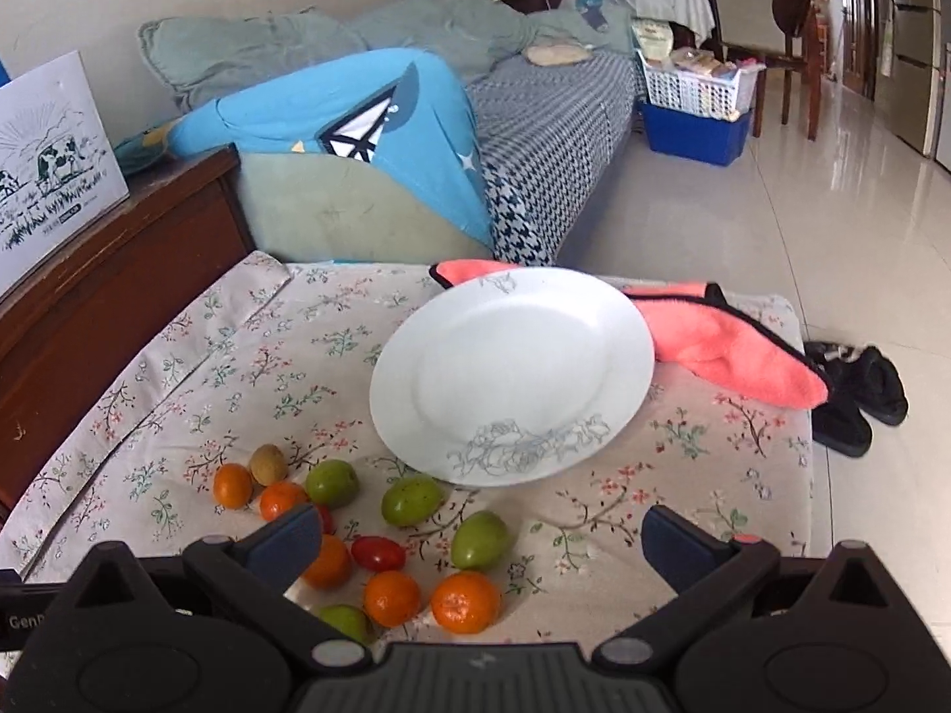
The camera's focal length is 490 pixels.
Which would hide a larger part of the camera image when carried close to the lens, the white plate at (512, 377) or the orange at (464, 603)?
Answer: The white plate
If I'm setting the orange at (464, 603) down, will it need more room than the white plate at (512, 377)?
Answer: No
